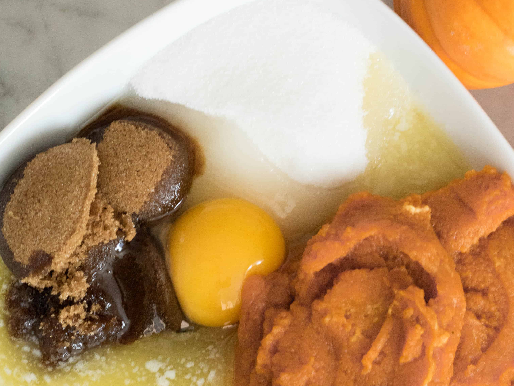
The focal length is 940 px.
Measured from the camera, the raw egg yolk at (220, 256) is thirty-two centimetres away.
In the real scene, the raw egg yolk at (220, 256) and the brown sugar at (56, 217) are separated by six centimetres, point to point.
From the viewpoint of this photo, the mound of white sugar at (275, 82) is thirty-one centimetres away.
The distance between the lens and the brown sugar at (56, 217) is thirty centimetres.
